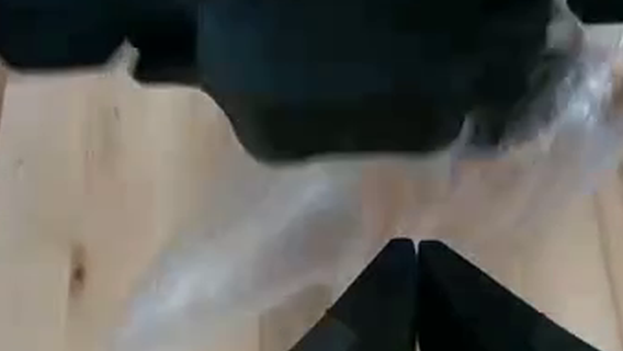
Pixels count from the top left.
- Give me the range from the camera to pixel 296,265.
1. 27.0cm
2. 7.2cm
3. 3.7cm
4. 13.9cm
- 1.
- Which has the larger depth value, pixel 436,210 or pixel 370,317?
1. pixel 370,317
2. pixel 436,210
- 2.
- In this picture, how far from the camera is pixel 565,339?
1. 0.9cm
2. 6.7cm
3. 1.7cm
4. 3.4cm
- 2.
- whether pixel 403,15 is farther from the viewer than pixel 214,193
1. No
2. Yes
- 1.
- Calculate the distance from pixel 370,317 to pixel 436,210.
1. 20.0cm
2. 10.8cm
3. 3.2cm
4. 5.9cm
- 1.
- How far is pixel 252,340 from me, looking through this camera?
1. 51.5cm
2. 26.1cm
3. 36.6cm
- 2.
